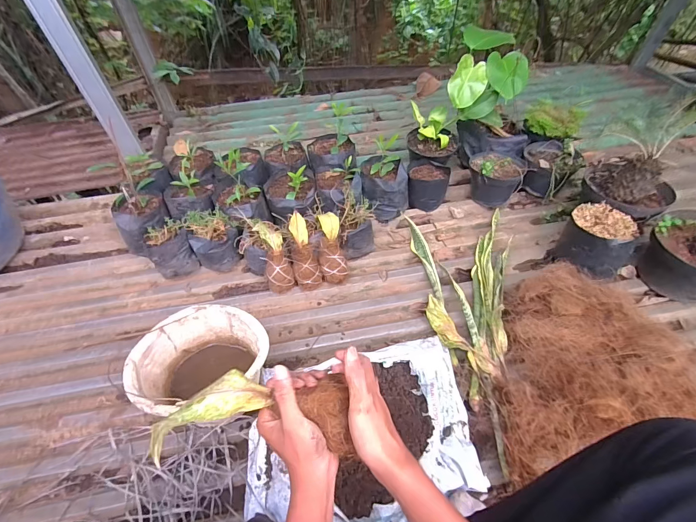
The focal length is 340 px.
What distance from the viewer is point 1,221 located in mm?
1015

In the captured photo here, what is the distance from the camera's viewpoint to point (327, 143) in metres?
1.143

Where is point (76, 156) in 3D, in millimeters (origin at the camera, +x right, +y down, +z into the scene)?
(-1144, -439, 1439)

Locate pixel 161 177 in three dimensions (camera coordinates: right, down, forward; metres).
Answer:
(-0.580, -0.261, 1.064)

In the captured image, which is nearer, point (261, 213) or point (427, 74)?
point (261, 213)

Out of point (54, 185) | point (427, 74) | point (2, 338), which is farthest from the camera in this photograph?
point (427, 74)

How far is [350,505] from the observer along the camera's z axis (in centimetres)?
56.8

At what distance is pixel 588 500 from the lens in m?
0.355

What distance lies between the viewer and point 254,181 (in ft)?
3.490

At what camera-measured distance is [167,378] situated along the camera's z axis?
711 millimetres

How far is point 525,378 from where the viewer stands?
2.227ft

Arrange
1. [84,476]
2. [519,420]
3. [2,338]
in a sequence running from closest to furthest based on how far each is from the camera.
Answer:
[519,420], [84,476], [2,338]

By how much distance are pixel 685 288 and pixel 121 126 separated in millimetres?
1647

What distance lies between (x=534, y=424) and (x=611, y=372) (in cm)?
18.9

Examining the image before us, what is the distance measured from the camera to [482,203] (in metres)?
1.106

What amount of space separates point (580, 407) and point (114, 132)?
1407 millimetres

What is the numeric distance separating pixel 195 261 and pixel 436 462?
785 millimetres

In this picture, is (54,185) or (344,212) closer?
(344,212)

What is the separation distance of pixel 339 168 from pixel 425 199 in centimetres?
29.8

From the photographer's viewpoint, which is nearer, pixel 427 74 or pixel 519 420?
pixel 519 420

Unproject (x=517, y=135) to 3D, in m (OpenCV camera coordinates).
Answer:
(0.568, -0.421, 1.140)

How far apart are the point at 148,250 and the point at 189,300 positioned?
17.2 cm

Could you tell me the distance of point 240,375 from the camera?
38.8 centimetres
